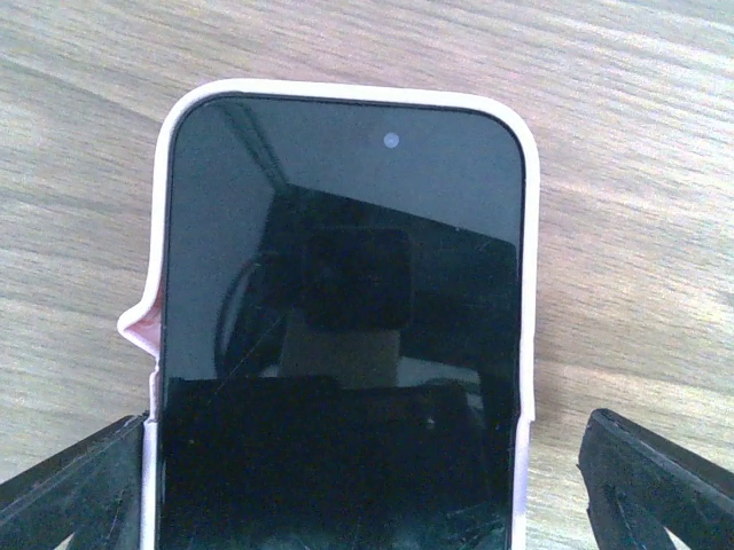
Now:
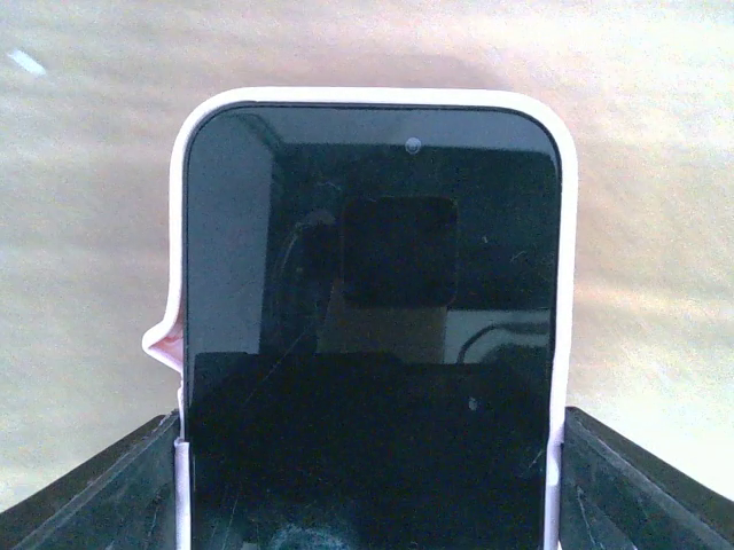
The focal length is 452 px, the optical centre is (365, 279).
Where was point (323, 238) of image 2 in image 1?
moved
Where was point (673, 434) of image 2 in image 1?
out of view
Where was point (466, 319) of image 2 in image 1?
moved
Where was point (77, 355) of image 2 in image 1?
out of view
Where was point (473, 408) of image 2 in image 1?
moved
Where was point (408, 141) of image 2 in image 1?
moved
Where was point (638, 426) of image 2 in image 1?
out of view
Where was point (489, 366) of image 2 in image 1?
moved
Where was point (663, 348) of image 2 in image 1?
out of view
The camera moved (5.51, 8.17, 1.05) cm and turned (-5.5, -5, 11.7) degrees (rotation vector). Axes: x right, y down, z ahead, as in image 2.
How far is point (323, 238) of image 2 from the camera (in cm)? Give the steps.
Same point in image 1: it moved, so can't triangulate
Estimated depth: about 7.8 cm
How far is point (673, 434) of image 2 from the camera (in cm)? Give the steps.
Same point in image 1: out of view, so can't triangulate
Estimated depth: about 9.8 cm
